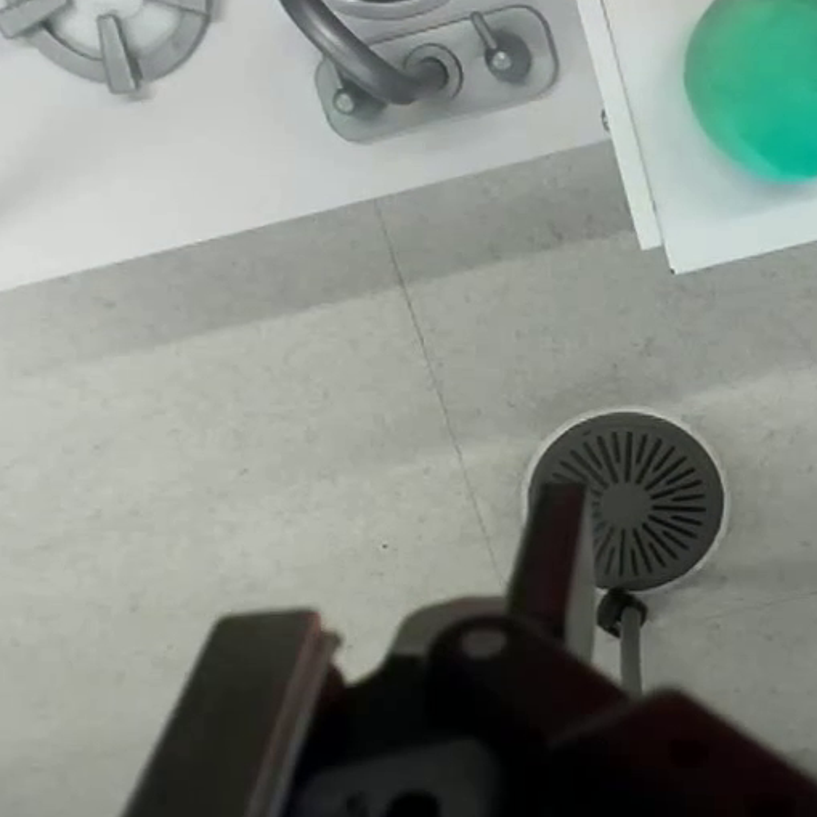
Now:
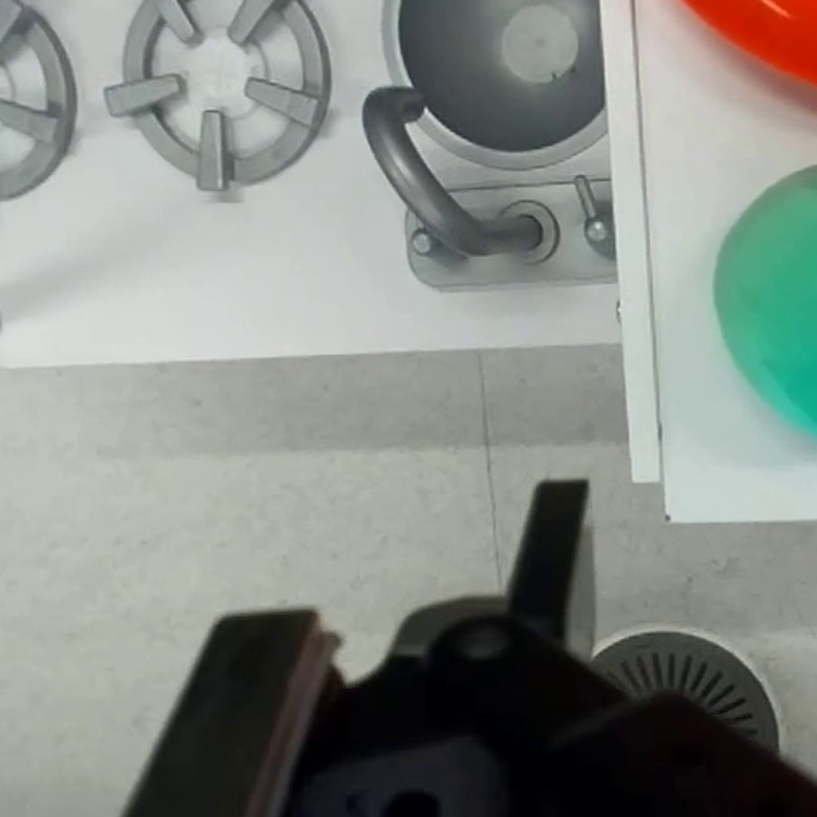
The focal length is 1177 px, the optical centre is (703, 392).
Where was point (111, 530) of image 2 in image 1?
[58, 442]
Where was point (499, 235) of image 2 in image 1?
[420, 80]
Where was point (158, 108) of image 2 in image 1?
[48, 23]
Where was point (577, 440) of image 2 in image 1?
[486, 262]
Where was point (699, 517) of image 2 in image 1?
[696, 265]
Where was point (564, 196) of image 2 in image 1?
[459, 34]
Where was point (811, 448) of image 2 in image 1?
[777, 193]
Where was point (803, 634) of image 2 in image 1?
[724, 389]
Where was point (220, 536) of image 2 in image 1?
[167, 424]
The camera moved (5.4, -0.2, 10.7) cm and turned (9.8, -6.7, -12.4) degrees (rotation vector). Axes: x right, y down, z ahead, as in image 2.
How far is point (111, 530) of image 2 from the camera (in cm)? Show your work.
Match in image 1: (58, 442)
Lens distortion: small
Corrected for the turn = (58, 442) rotated by (-9.8, 6.7, 12.4) degrees = (203, 516)
Parallax in x = 203 - 111 = 92 px
Pixels from centre = 203 - 703 = -500 px
Depth = (focal length × move right - pixels from centre × move ahead) / parallax = (1177 × 5.4 - (-500) × 10.7) / 92 = (6355.8 - (-5350)) / 92 = 11705.8 / 92 = 127.2 cm
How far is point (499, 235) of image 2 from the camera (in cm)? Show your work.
Match in image 1: (420, 80)
Lens distortion: small
Corrected for the turn = (420, 80) rotated by (-9.8, 6.7, 12.4) degrees = (617, 255)
Parallax in x = 617 - 499 = 118 px
Pixels from centre = 617 - 703 = -86 px
Depth = (focal length × move right - pixels from centre × move ahead) / parallax = (1177 × 5.4 - (-86) × 10.7) / 118 = (6355.8 - (-920.2)) / 118 = 7276 / 118 = 61.7 cm
